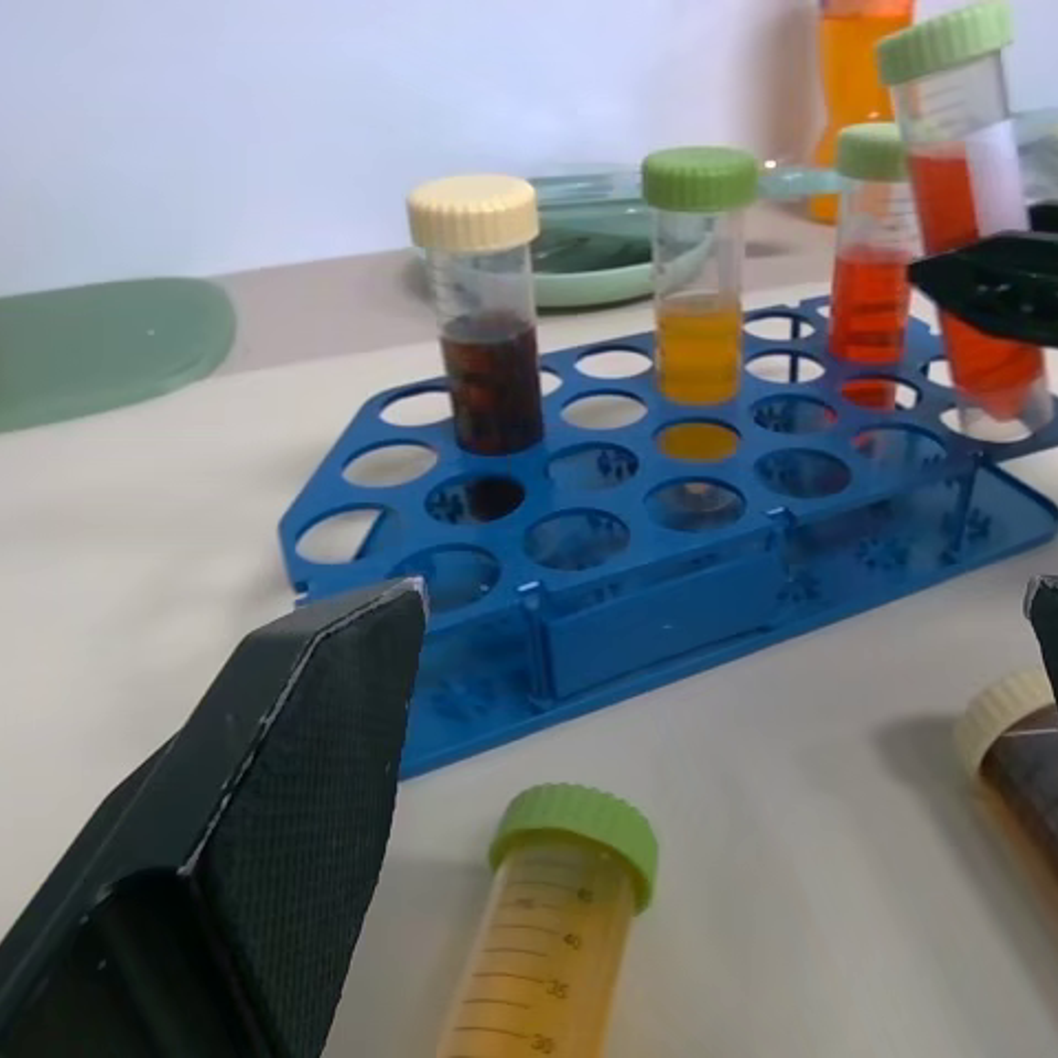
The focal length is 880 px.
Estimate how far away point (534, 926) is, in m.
0.155
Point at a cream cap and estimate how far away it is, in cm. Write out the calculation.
Pixel: (459, 214)
Endpoints: (411, 220), (536, 207)
Size in pixels = √((536 − 411)² + (220 − 207)²) = 126 px
True size ≈ 3.2 cm
Distance = focal length × true size / size in pixels = 880 × 3.2 / 126 = 22.3 cm
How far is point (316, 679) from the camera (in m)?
0.072
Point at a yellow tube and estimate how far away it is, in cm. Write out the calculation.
Pixel: (571, 849)
Endpoints: (483, 914), (621, 952)
Size in pixels = √((621 − 483)² + (952 − 914)²) = 143 px
True size ≈ 2.6 cm
Distance = focal length × true size / size in pixels = 880 × 2.6 / 143 = 16.0 cm
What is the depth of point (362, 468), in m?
0.290
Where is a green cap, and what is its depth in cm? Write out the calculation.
Pixel: (547, 810)
Endpoints: (504, 816), (656, 860)
Size in pixels = √((656 − 504)² + (860 − 816)²) = 158 px
True size ≈ 3.1 cm
Distance = focal length × true size / size in pixels = 880 × 3.1 / 158 = 17.3 cm
